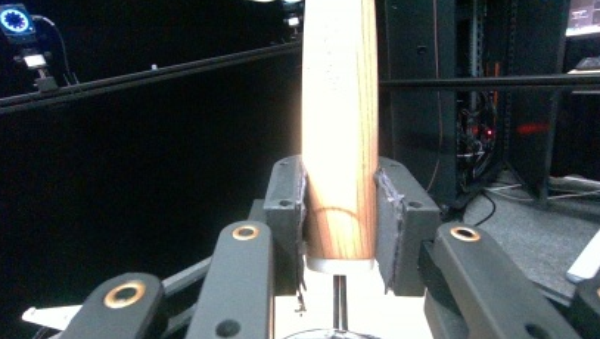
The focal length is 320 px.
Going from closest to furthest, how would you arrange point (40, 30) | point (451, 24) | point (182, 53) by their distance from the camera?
point (40, 30)
point (182, 53)
point (451, 24)

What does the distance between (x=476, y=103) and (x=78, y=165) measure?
1836 millimetres

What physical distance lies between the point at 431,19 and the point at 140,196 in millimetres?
1348

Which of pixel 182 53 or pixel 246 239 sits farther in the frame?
pixel 182 53

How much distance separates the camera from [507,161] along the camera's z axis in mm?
1914

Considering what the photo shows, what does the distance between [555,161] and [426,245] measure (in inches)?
87.99

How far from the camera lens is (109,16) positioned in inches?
39.64

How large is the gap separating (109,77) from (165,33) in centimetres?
24.4

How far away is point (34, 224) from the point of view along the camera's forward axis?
92.8cm

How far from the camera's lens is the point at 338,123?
0.093 metres

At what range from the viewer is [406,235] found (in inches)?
3.03

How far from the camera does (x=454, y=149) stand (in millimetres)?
1513

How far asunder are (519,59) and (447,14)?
1.782 ft

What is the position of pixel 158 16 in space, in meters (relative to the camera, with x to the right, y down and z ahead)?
(-0.481, -0.519, 1.089)

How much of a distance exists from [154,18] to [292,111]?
0.612 meters

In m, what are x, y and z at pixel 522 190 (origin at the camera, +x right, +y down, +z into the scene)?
(1.235, 0.119, 1.747)

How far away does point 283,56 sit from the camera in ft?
4.386

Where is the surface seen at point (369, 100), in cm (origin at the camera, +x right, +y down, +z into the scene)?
(2.0, -2.0, 9.4)

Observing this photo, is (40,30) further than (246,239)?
Yes

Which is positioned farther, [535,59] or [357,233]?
[535,59]

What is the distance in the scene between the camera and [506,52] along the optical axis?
5.357 ft

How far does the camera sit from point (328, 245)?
3.68 inches

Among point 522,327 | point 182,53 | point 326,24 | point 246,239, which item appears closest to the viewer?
point 522,327
